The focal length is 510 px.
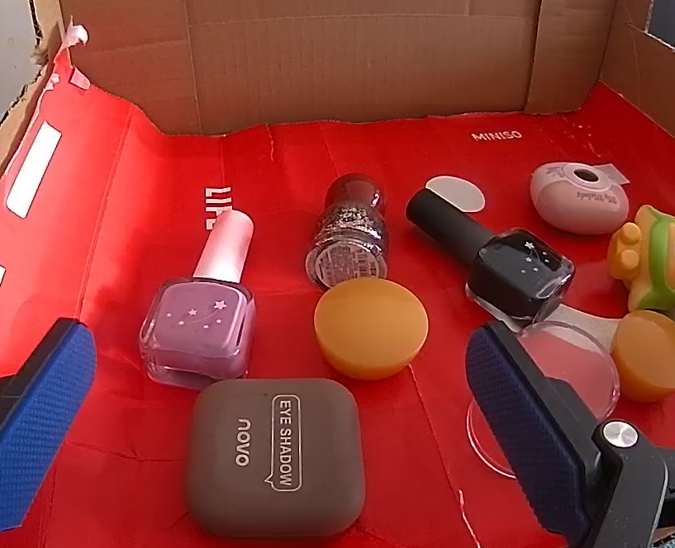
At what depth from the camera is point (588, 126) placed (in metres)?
0.31

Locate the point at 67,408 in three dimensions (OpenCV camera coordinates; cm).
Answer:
(-5.5, 3.0, 9.4)

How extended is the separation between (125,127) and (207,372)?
15.3 centimetres

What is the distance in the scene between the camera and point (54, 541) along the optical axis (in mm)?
112

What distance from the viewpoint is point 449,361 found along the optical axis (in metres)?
0.18

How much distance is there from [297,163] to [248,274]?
0.08 m

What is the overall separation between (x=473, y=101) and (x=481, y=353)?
239 millimetres

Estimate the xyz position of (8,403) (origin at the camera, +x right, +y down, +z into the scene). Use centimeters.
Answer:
(-5.7, 2.6, 7.5)

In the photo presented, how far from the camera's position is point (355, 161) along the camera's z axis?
0.864ft

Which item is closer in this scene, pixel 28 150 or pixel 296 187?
pixel 28 150

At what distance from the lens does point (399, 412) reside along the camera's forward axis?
0.531ft

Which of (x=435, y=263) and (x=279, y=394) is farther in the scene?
(x=435, y=263)

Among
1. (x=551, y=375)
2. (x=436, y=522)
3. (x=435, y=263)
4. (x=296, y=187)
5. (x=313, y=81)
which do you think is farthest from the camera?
(x=313, y=81)

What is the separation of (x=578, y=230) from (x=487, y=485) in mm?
134

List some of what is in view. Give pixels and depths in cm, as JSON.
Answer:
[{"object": "red floor", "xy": [118, 204], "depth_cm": 20.7}, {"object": "grey eye shadow case", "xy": [275, 456], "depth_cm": 13.1}, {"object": "black polish bottle", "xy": [496, 262], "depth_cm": 18.7}, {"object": "glitter bottle", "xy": [349, 233], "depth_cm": 18.7}, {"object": "purple polish bottle", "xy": [205, 318], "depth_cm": 16.2}, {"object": "orange lid", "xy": [371, 328], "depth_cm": 16.3}]

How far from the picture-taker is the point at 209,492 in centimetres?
12.3

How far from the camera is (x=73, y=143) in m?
0.21

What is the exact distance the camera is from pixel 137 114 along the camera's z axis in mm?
254
